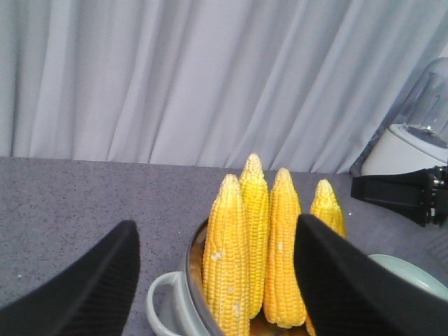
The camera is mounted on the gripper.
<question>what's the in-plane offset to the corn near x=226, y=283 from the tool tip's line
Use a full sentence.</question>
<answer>For a straight-on approach to the corn near x=226, y=283, shift the end effector 1.2 centimetres to the right and 16.8 centimetres down.</answer>
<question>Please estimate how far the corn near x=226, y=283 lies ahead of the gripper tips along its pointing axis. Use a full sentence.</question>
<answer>In the pointing direction, the distance still to close between the jaws and the corn near x=226, y=283 is 16.6 centimetres.</answer>
